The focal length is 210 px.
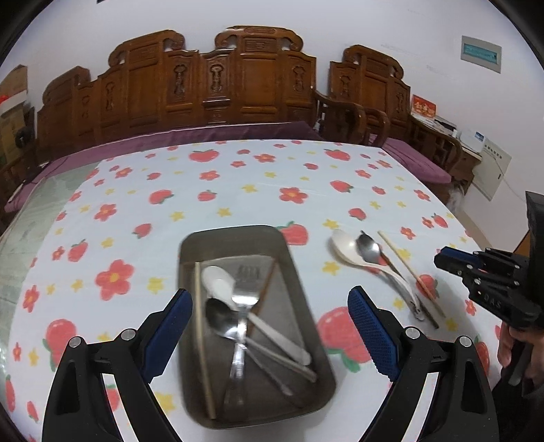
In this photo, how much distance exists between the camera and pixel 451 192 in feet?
4.14

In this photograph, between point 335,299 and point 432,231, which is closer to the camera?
point 335,299

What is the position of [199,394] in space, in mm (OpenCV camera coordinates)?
(-68, 162, 141)

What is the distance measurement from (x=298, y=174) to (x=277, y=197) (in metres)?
0.11

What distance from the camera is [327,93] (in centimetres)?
119.6

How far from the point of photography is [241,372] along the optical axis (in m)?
0.17

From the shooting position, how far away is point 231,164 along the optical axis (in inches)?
19.38

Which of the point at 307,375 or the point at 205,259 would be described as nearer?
the point at 307,375

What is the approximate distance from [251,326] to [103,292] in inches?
8.31

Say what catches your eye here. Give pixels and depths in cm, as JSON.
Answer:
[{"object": "white spoon", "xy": [344, 246], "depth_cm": 29.1}]

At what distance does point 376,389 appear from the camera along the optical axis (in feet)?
0.51

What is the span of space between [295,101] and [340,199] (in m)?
1.00

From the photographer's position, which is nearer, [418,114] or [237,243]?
[237,243]

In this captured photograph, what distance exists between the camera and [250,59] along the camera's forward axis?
979mm

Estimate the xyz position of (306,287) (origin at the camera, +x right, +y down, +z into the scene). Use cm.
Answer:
(4.4, 8.3, 25.8)

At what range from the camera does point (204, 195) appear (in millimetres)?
390

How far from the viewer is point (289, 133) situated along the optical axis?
3.420ft

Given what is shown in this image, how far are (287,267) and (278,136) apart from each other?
0.89 m
